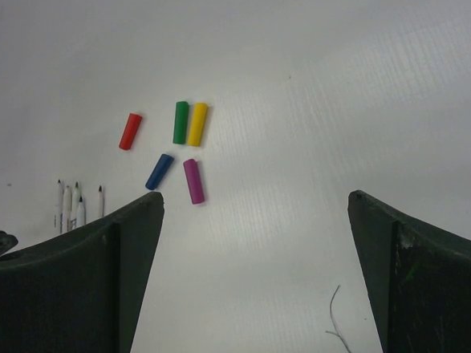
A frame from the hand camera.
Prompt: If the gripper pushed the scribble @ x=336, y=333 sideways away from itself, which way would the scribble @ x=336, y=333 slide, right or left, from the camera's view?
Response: Right.

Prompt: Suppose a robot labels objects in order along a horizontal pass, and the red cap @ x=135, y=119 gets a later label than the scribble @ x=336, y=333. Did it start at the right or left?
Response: Right.

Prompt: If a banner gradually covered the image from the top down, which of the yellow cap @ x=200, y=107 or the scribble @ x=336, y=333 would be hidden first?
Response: The yellow cap.

